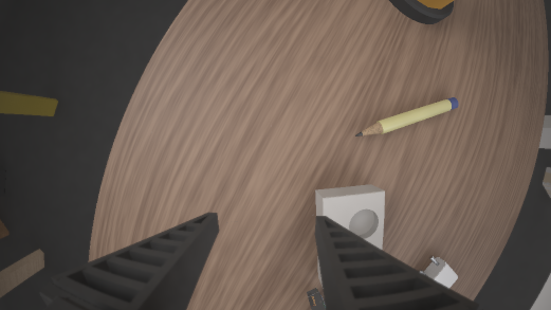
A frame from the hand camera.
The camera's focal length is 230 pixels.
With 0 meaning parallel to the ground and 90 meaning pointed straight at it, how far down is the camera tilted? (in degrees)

86

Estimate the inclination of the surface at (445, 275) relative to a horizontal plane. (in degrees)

2

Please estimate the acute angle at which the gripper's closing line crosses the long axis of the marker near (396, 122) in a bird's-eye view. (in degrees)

20

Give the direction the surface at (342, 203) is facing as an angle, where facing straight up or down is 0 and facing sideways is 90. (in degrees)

0

